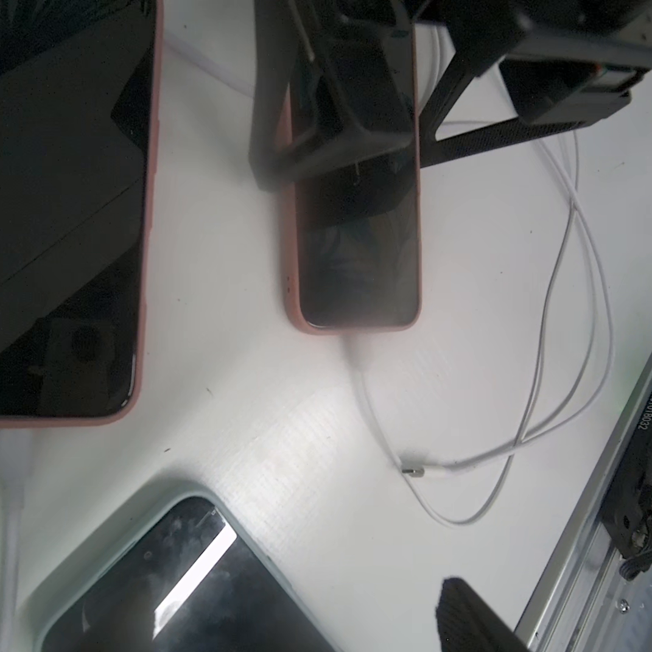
Operator: The phone at column 13, row 145 is the target. How far do I shift sideways and vertically to align?
Robot: 8.5 cm left, then 8.7 cm up
Operator: How much approach distance remains between the fingertips and the phone at column 13, row 145?
Robot: 7.6 cm
